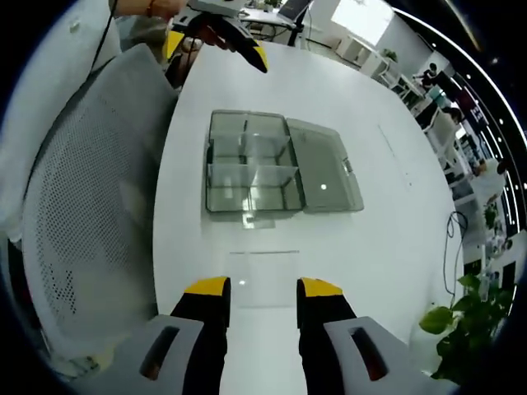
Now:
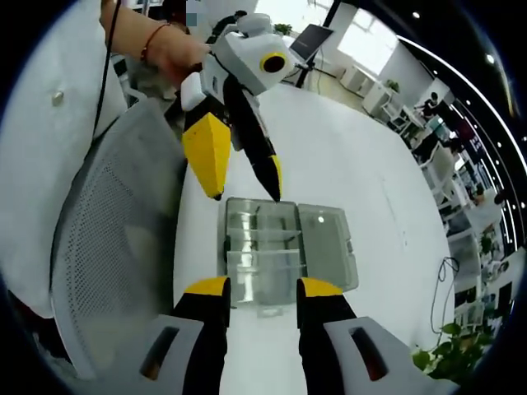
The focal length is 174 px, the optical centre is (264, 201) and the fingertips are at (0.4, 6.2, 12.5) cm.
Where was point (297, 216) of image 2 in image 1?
[287, 129]
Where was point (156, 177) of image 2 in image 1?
[146, 117]
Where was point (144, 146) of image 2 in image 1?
[138, 84]
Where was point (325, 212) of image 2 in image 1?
[318, 131]
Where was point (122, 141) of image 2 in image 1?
[118, 77]
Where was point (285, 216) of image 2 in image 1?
[274, 130]
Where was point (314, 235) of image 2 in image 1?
[307, 149]
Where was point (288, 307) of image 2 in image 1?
[282, 221]
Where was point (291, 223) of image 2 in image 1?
[281, 135]
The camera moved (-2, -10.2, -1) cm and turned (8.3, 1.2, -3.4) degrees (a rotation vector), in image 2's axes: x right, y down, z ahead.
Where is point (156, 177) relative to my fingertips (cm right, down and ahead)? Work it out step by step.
Match in image 1: (146, 117)
Lens distortion: too large to triangulate
Estimated depth ~ 25.1 cm
Right of the camera ~ -18.2 cm
Down from the camera ~ -4.0 cm
Offset = (right, down, depth) - fingertips = (-18.2, -4.0, 25.1) - (0.4, 6.2, 12.5) = (-18.6, -10.2, 12.6) cm
Would closing now pinch that exact spot? no
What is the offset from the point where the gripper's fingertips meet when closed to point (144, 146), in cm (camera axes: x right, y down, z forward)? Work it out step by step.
Match in image 1: (138, 84)
Lens distortion: too large to triangulate
Estimated depth ~ 21.6 cm
Right of the camera ~ -18.7 cm
Down from the camera ~ -8.6 cm
Offset = (right, down, depth) - fingertips = (-18.7, -8.6, 21.6) - (0.4, 6.2, 12.5) = (-19.1, -14.8, 9.1) cm
Would closing now pinch that exact spot? no
